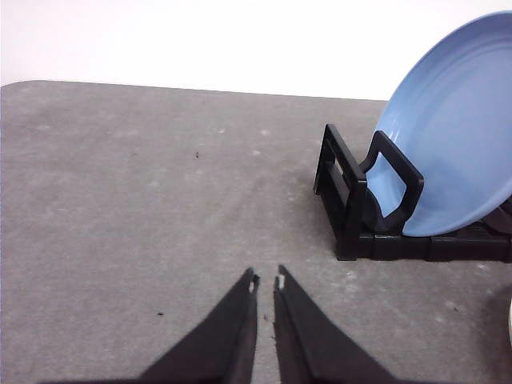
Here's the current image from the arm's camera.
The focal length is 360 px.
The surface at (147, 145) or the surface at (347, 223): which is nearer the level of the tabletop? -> the surface at (147, 145)
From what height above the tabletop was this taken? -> 21.0 cm
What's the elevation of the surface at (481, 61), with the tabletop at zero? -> 15.5 cm
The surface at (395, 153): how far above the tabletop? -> 7.6 cm
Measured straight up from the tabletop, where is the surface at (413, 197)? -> 6.2 cm
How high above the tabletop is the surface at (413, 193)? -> 6.4 cm
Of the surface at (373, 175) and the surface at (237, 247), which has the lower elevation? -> the surface at (237, 247)
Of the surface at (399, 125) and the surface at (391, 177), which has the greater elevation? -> the surface at (399, 125)
